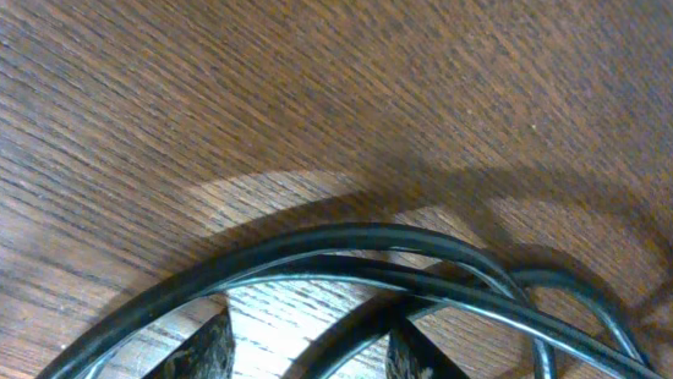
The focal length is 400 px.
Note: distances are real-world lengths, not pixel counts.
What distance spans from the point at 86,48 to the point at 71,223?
35 mm

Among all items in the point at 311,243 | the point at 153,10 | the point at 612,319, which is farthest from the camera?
the point at 612,319

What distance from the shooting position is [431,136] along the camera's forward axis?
0.09 m

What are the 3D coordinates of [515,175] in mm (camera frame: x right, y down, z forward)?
(44, -3, 99)

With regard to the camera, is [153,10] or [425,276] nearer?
[153,10]

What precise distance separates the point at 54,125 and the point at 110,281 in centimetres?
3.5

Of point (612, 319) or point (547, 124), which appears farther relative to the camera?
point (612, 319)

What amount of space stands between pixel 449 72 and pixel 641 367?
0.09 meters

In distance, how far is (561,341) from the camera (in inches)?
3.96

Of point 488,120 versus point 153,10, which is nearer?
point 153,10

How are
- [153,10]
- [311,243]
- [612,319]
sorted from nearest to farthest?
[153,10] → [311,243] → [612,319]

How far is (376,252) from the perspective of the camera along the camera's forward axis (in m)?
0.10

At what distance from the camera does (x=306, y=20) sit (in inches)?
3.00

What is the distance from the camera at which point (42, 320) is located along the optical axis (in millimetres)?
84

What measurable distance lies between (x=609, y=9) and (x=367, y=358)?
0.10 metres

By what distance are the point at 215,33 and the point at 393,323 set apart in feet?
0.24

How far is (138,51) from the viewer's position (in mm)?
71

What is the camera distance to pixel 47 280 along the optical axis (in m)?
0.08

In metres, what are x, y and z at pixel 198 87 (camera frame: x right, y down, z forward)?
(-0.027, -0.020, 0.076)

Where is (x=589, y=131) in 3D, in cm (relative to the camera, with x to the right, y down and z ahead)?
(6.2, -1.4, 9.9)

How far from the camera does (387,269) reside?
3.72 inches

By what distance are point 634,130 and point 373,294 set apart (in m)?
0.08

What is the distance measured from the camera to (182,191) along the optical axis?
8.2cm
